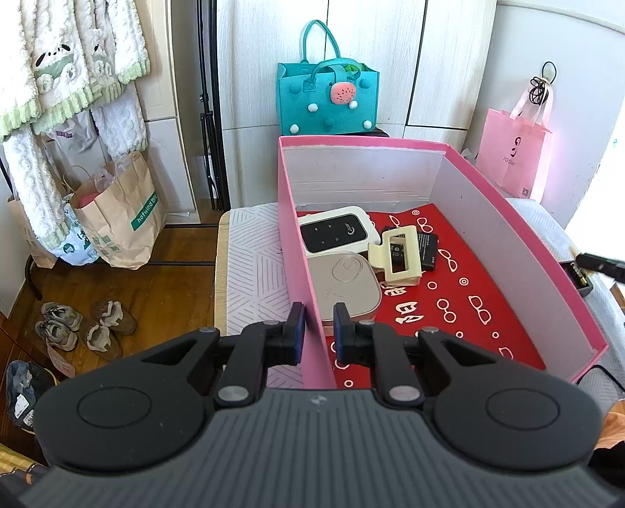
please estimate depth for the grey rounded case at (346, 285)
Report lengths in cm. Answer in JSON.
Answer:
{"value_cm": 24.7}
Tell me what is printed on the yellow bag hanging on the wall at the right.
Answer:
The bag hanging on the right is pink, not yellow, and it has a small dark logo with lettering on it.
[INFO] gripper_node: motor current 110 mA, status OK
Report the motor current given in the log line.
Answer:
110 mA
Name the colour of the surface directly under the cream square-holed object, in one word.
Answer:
Red
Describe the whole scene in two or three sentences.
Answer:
A black two-fingered gripper reaches toward an open pink-edged box on a table, with a few rounded and rectangular objects lying on its patterned red base. Behind it are pale cabinets with a teal handbag in front of them, and a pink bag hangs at the right. On the left, fluffy cream fabric hangs above paper bags, and shoes sit on a wooden floor.
